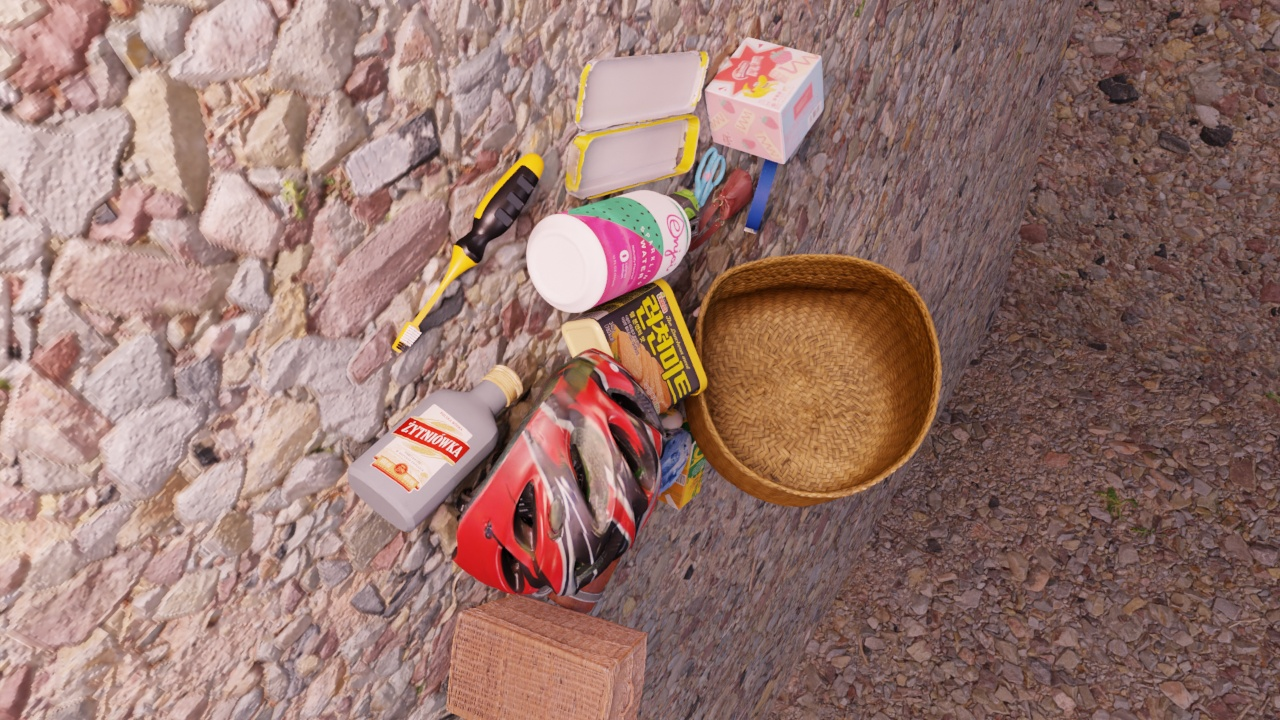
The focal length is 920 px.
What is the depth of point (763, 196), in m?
1.14
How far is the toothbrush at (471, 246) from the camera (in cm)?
73.7
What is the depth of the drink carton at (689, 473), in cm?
129.8
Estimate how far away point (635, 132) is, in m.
0.87
